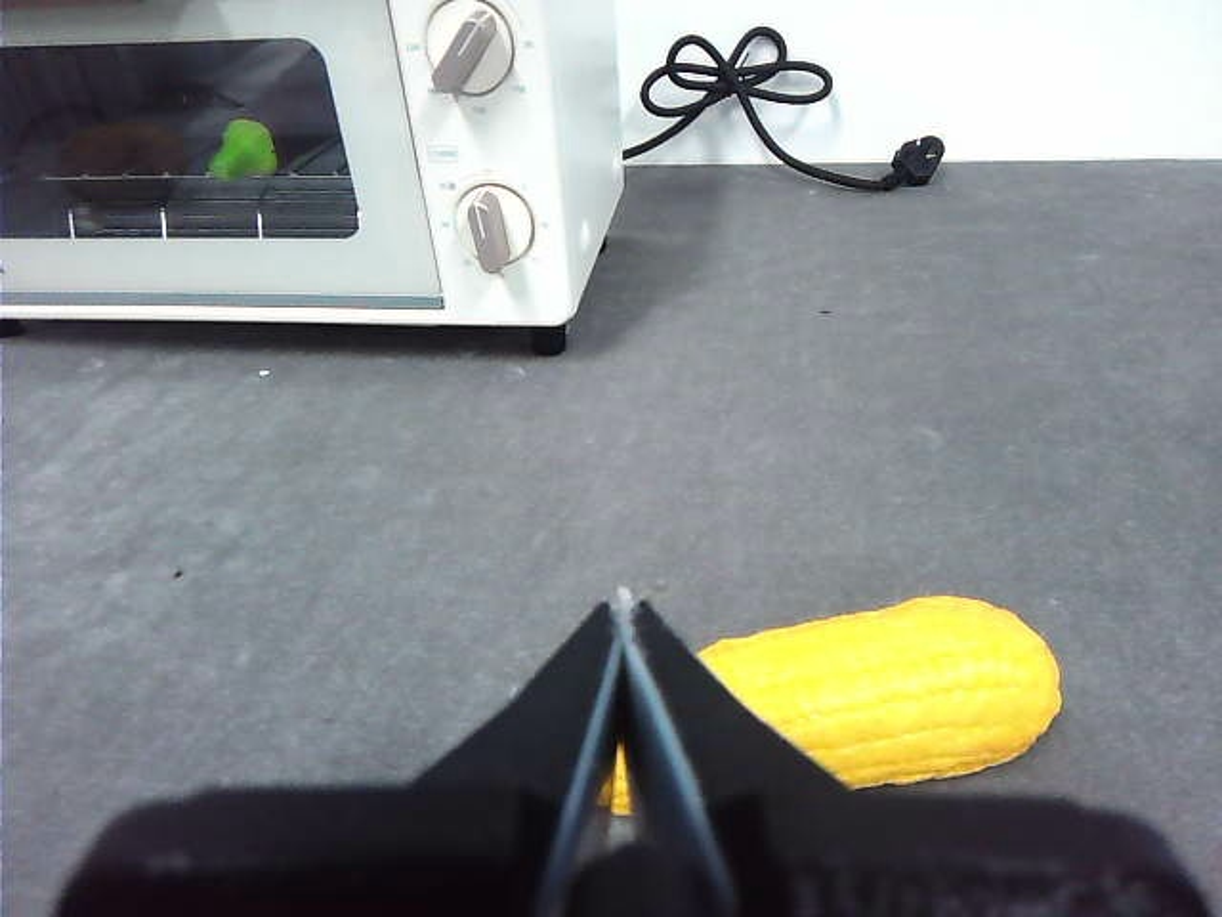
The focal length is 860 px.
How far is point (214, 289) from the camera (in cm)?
43.4
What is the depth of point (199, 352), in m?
0.47
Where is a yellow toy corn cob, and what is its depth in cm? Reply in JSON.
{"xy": [888, 694], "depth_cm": 21.7}
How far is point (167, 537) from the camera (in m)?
0.34
